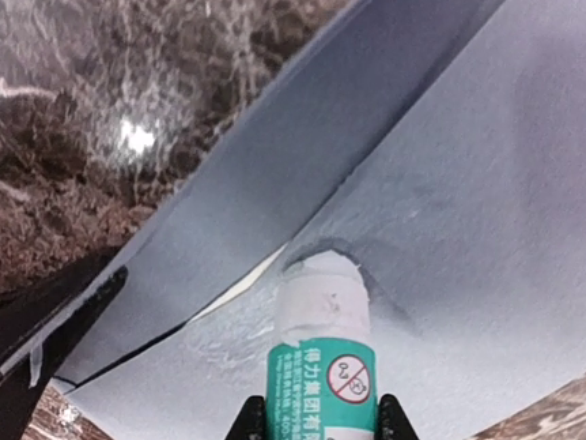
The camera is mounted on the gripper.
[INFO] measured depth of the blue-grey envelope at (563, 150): 84 millimetres
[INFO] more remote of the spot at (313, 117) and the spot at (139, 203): The spot at (139, 203)
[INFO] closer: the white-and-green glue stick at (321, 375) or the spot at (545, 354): The white-and-green glue stick at (321, 375)
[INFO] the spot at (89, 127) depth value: 109 millimetres
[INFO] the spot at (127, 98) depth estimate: 103 millimetres
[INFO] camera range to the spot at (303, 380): 85 millimetres
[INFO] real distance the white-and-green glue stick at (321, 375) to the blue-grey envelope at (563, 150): 66 millimetres
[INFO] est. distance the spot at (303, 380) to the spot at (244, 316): 40 millimetres
